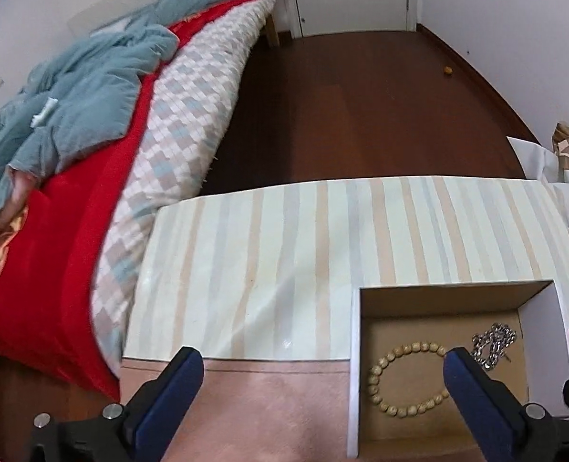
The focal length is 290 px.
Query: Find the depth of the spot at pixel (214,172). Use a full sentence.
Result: The image puts the spot at pixel (214,172) at a depth of 111.7 cm.
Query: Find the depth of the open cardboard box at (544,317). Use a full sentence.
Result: The image puts the open cardboard box at (544,317) at a depth of 17.1 cm.
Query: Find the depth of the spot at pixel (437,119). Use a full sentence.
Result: The image puts the spot at pixel (437,119) at a depth of 106.6 cm.
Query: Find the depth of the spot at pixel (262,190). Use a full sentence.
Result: The image puts the spot at pixel (262,190) at a depth of 37.5 cm.
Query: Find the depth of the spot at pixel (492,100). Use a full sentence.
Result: The image puts the spot at pixel (492,100) at a depth of 106.2 cm.
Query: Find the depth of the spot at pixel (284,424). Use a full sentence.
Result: The image puts the spot at pixel (284,424) at a depth of 21.8 cm.
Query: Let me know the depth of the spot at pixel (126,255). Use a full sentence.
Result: The range from the camera to the spot at pixel (126,255) is 33.8 cm.
